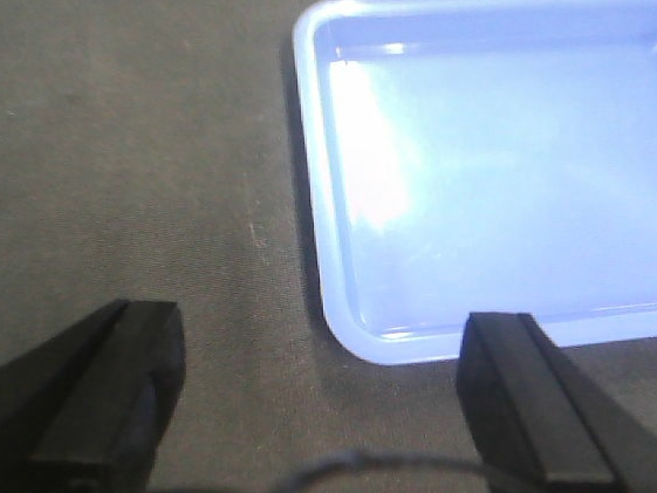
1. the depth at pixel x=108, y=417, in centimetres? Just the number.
8.1
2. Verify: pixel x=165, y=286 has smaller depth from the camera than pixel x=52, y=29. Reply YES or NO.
YES
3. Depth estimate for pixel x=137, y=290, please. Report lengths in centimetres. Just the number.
36.7
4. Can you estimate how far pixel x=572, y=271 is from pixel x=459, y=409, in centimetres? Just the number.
12.1
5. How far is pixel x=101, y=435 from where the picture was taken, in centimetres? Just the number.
7.8
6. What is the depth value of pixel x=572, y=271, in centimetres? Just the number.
38.6
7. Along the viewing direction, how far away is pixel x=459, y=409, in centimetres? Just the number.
34.9
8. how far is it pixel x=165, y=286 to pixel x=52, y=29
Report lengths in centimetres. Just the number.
23.2
